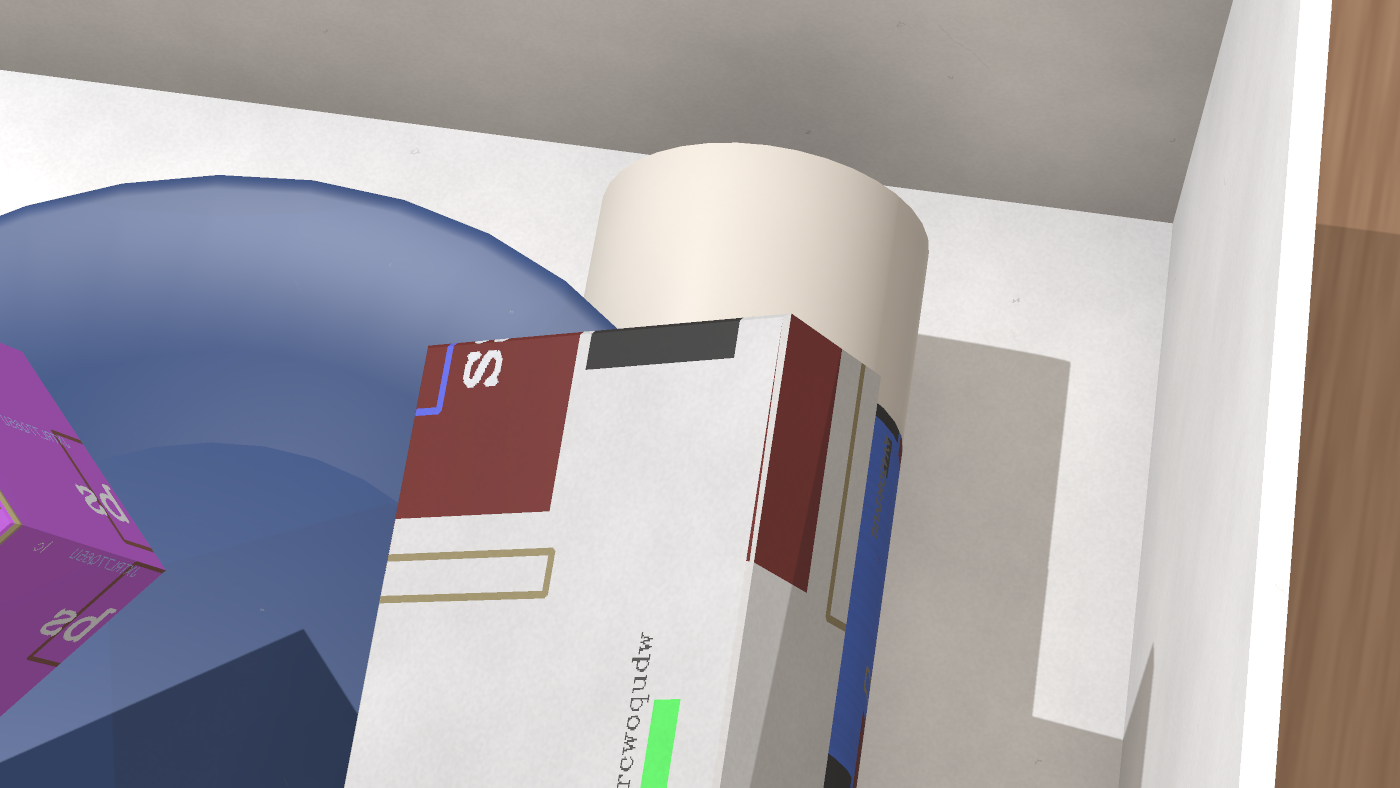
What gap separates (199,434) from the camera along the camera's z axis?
21.28 inches

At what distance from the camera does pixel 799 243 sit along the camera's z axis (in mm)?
537

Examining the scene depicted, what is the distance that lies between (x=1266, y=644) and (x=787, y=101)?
22.5cm

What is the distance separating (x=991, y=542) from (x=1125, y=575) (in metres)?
0.025

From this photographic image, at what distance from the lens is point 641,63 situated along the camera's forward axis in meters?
0.585

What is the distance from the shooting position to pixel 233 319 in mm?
543

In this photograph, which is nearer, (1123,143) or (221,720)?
(221,720)

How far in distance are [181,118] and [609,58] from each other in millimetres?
91

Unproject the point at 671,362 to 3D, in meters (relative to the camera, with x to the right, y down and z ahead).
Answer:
(-0.004, -0.005, 0.464)

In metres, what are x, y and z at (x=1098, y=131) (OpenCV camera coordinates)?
(0.074, -0.049, 0.582)

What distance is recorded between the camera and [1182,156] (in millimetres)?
585

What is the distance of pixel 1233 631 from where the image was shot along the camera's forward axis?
407 mm

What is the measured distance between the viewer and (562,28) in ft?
1.897

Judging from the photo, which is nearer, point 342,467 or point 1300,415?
point 1300,415

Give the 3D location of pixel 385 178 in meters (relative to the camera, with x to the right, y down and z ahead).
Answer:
(-0.061, -0.042, 0.611)

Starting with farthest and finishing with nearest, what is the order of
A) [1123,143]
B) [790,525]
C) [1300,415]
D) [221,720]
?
[1123,143] → [221,720] → [790,525] → [1300,415]

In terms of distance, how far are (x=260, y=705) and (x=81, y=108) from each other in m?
0.159

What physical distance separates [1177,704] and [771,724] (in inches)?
2.56

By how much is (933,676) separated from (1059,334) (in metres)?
0.074

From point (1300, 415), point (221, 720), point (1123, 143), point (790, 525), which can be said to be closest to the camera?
point (1300, 415)

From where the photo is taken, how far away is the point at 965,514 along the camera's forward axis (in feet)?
1.898

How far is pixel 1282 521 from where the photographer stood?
39.4 cm
